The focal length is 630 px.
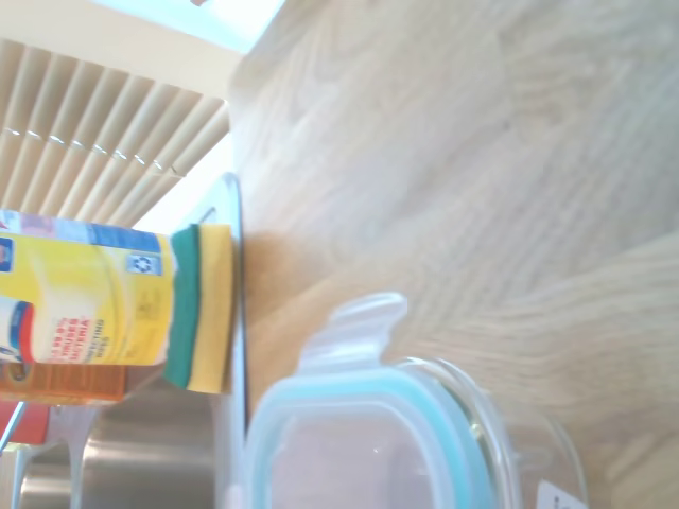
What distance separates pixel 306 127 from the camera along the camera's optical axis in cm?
35.9

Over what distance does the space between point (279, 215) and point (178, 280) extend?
8.5 centimetres

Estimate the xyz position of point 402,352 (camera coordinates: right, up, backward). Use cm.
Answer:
(2.3, -4.0, -26.7)

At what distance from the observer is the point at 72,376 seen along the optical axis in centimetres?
55.6

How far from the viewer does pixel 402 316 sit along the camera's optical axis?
26.9 centimetres

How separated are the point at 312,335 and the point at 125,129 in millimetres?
386

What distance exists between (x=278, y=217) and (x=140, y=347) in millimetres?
172

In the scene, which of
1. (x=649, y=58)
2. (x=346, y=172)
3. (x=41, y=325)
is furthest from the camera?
(x=41, y=325)

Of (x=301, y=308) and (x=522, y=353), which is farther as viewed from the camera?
(x=301, y=308)

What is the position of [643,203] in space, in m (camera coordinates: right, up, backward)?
(0.085, 0.016, -0.185)

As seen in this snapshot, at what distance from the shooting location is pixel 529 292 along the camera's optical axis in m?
0.215

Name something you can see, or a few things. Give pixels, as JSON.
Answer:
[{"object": "lid", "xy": [361, 444]}]

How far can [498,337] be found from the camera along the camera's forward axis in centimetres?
22.4

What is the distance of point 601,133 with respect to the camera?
0.199m

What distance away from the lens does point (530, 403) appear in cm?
21.0

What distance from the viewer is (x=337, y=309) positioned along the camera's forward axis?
312 mm

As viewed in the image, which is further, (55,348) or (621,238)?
(55,348)

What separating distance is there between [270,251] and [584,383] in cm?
22.3
